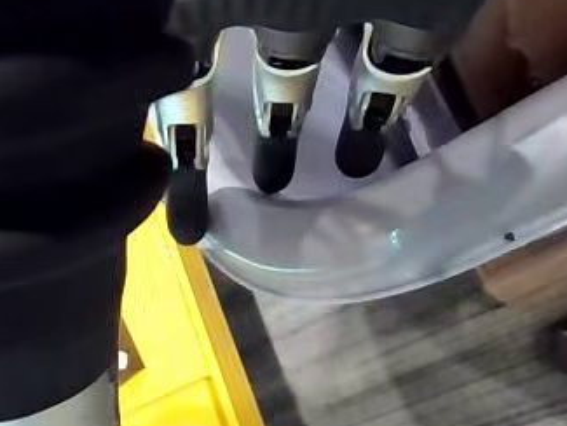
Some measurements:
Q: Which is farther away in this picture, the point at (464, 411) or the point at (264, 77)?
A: the point at (464, 411)
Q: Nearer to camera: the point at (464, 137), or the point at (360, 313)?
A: the point at (464, 137)
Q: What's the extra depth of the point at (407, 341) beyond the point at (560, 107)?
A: around 49.7 cm
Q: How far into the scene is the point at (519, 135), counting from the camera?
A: around 14.1 cm
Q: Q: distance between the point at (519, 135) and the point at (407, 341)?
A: around 53.2 cm
